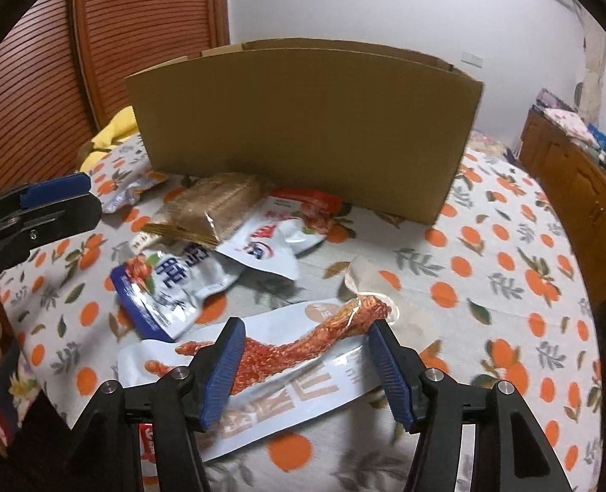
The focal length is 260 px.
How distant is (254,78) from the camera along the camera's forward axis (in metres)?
0.151

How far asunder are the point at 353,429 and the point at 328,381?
0.096 ft

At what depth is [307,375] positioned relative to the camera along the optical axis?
0.373ft

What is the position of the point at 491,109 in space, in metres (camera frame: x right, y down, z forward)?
(1.497, -1.122, 1.447)

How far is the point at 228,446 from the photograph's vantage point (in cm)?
8.9

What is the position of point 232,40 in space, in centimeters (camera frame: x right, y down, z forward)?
(-61.2, -178.4, 164.3)

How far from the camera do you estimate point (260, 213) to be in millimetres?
196

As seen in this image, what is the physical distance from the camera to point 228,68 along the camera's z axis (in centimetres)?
14.9

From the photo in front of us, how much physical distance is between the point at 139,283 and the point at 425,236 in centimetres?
21.0

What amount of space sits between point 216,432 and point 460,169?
34.5cm

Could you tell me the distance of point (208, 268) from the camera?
0.152 m

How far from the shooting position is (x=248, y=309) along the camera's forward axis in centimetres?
14.9

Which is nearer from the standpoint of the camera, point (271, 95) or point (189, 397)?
point (189, 397)

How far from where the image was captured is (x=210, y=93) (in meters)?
0.169

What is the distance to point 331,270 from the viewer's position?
0.168 meters

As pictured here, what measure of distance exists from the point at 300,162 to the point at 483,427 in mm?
200

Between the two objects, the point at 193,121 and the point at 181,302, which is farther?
the point at 193,121

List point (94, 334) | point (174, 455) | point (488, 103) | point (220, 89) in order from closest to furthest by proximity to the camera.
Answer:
point (174, 455), point (94, 334), point (220, 89), point (488, 103)

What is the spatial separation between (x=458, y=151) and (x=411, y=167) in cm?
3.7

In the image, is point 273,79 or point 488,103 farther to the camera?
point 488,103

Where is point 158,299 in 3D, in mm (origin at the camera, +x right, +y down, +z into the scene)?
(-88, 31, 137)

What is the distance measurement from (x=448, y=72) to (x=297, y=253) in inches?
6.09

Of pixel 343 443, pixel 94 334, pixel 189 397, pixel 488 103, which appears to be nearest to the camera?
pixel 189 397
